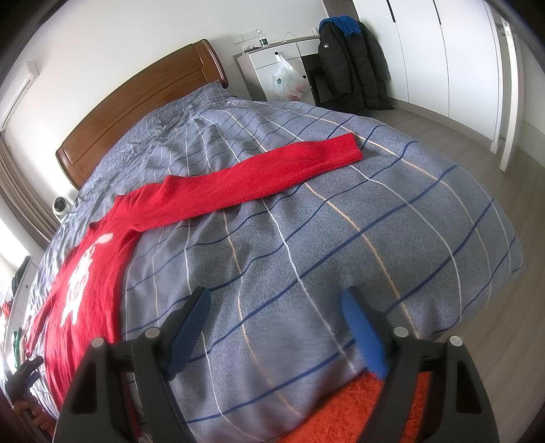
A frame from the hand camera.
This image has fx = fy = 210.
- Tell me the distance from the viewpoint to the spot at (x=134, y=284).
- ~188 mm
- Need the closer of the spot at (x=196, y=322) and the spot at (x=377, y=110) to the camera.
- The spot at (x=196, y=322)
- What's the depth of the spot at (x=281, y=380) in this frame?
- ~99 mm
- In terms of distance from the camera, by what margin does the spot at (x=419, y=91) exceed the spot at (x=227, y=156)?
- ~614 mm
